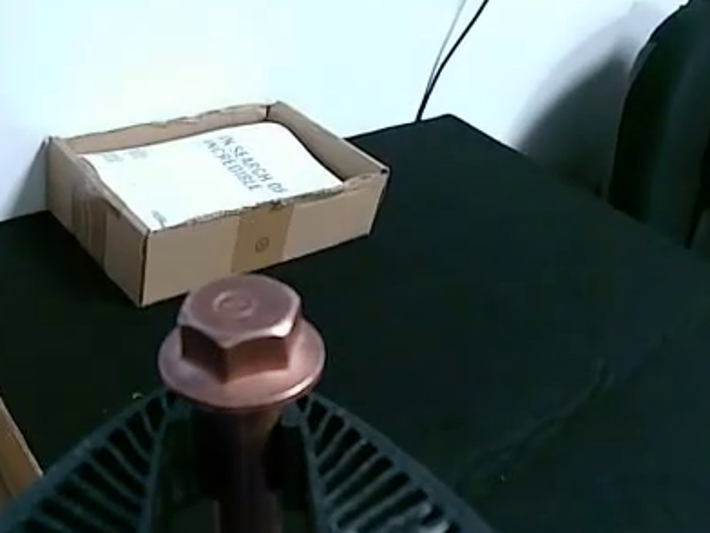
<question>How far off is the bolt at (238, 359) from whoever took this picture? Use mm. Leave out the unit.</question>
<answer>106</answer>
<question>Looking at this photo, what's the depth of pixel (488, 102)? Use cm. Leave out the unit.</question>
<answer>83.3</answer>
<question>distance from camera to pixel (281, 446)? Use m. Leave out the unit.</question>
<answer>0.115</answer>
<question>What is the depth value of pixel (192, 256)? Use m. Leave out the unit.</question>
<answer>0.448</answer>
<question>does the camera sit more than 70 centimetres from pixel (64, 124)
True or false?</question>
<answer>false</answer>
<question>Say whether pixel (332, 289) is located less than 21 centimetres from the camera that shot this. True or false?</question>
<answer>false</answer>
